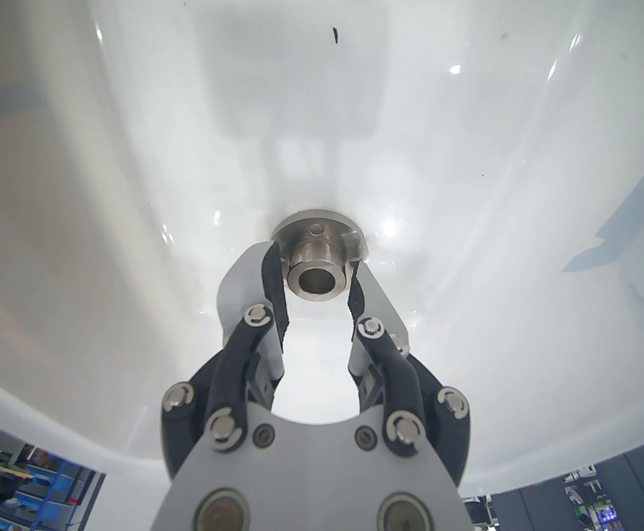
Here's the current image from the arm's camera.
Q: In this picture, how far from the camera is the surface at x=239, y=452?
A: ~2.3 inches
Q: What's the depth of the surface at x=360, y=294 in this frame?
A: ~4.3 inches
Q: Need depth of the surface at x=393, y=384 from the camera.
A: ~2.8 inches
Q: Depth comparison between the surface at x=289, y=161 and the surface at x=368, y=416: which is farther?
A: The surface at x=289, y=161
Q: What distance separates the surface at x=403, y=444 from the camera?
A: ~2.4 inches
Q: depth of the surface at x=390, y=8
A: ~3.8 inches
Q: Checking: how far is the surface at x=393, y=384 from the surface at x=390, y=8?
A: ~6.0 inches
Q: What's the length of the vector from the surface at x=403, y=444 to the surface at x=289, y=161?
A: ~5.4 inches
